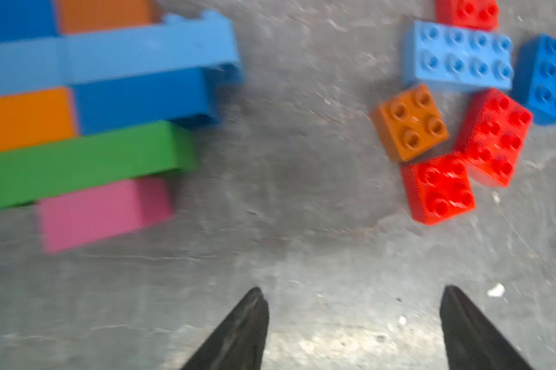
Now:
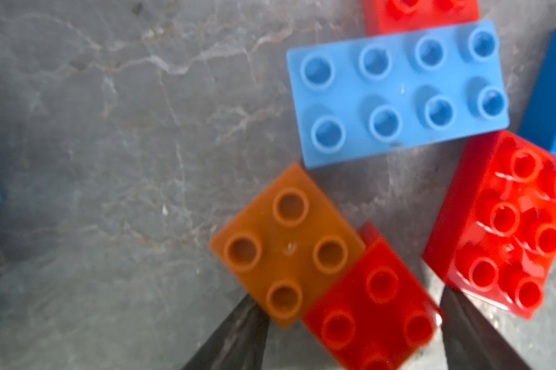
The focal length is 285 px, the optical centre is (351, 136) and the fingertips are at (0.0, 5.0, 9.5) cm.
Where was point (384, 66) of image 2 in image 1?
[460, 40]
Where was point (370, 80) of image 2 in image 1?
[454, 44]
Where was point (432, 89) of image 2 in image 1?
[478, 59]
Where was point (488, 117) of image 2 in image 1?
[504, 77]
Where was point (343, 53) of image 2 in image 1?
[443, 28]
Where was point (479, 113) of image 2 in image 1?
[499, 75]
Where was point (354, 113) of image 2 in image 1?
[444, 58]
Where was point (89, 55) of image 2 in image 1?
[298, 13]
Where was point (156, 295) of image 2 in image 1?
[318, 147]
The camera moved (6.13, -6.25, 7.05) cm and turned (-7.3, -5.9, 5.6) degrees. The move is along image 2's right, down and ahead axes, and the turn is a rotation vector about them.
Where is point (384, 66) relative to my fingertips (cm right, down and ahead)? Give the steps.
Match in image 1: (460, 40)
Lens distortion: small
With the camera's turn undone = (460, 40) rotated by (7.3, 5.9, -5.6) degrees = (490, -21)
Disparity in x = 490 - 384 = 106 px
Pixels from centre = 490 - 351 = 139 px
Depth = (focal length * move right - pixels from centre * move ahead) / disparity = (285 * 6.13 - 139 * 7.05) / 106 = (1747.05 - 979.95) / 106 = 767.1 / 106 = 7.2 cm
Right of the camera = (x - centre x) * depth / focal length = (384 - 351) * 7.2 / 285 = 0.8 cm
Down from the camera = (y - centre y) * depth / focal length = (66 - 136) * 7.2 / 285 = -1.8 cm
Offset = (right, down, depth) - fingertips = (0.8, -1.8, 7.2) - (0.0, 5.0, 9.5) = (0.8, -6.8, -2.3) cm
Between the fingers? no
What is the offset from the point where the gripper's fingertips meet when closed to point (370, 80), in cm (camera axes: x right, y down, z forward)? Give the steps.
Match in image 1: (454, 44)
Lens distortion: small
With the camera's turn undone = (454, 44) rotated by (7.3, 5.9, -5.6) degrees = (483, -16)
Disparity in x = 483 - 370 = 113 px
Pixels from centre = 483 - 351 = 132 px
Depth = (focal length * move right - pixels from centre * move ahead) / disparity = (285 * 6.13 - 132 * 7.05) / 113 = (1747.05 - 930.6) / 113 = 816.45 / 113 = 7.2 cm
Right of the camera = (x - centre x) * depth / focal length = (370 - 351) * 7.2 / 285 = 0.5 cm
Down from the camera = (y - centre y) * depth / focal length = (80 - 136) * 7.2 / 285 = -1.4 cm
Offset = (right, down, depth) - fingertips = (0.5, -1.4, 7.2) - (0.0, 5.0, 9.5) = (0.5, -6.4, -2.3) cm
Between the fingers? no
